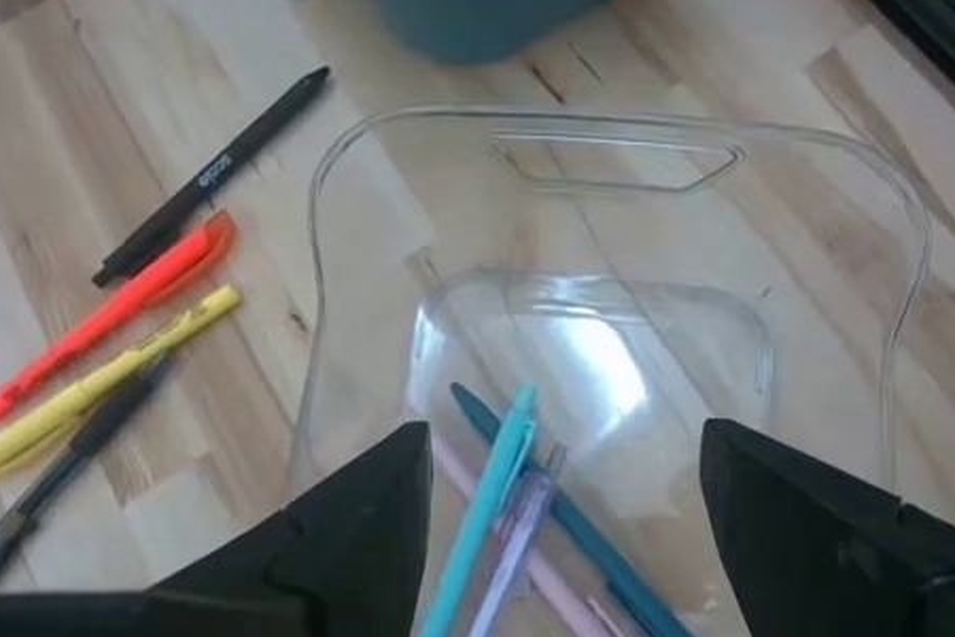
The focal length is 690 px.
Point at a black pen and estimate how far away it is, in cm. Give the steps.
Position in the image: (155, 234)
Edges: (99, 286), (328, 76)
Size in the image = sqrt((328 - 99)**2 + (286 - 76)**2) = 311 px
Physical size ~ 14.2 cm
Depth = focal length * physical size / size in the image = 690 * 14.2 / 311 = 31.5 cm
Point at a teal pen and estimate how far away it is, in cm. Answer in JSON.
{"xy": [629, 587], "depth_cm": 25.4}
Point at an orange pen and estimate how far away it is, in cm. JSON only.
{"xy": [189, 257], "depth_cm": 30.5}
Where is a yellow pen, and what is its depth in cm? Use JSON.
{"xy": [20, 442], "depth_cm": 28.7}
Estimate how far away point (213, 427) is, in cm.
29.1
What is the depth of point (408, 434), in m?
0.101
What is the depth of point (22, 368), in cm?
30.5
